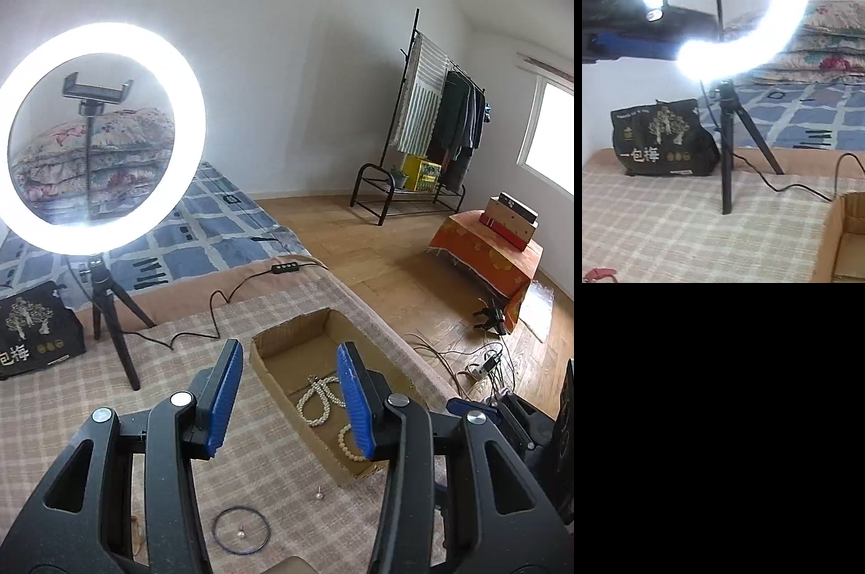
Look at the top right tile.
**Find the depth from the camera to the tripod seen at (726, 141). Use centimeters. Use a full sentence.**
Seen from the camera, the tripod seen at (726, 141) lies at a depth of 49.3cm.

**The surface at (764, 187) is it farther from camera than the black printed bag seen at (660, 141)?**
No.

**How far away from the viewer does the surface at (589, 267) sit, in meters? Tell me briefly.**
The depth of the surface at (589, 267) is 0.437m.

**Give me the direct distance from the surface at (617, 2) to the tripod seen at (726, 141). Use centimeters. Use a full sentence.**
Between the surface at (617, 2) and the tripod seen at (726, 141), the distance is 37.7cm.

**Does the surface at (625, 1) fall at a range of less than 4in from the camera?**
No.

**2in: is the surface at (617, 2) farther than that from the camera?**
Yes.

